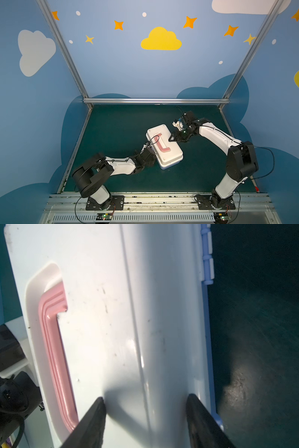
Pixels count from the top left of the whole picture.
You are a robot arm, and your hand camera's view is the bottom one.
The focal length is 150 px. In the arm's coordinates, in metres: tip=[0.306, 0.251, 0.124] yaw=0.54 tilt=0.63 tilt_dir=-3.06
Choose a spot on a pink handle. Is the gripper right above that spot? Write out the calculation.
Pink handle: at (56, 357)
Where the gripper would land: (140, 406)
Offset right in the picture: about -0.073 m
Offset up in the picture: about 0.018 m
Picture right, in the arm's axes = (cos(yaw), sin(yaw)) = (cos(0.54), sin(0.54)) = (0.858, 0.514)
Picture up, in the arm's axes = (-sin(yaw), cos(yaw)) = (-0.514, 0.858)
Move = offset right * picture right + offset up * picture up = -0.073 * (0.858, 0.514) + 0.018 * (-0.514, 0.858) = (-0.072, -0.022) m
New position = tip + move = (0.306, 0.251) + (-0.072, -0.022) = (0.234, 0.229) m
Distance to move = sqrt((-0.072)^2 + (-0.022)^2) = 0.075 m
Lined up (within 0.02 m)? 0.075 >= 0.02, so no
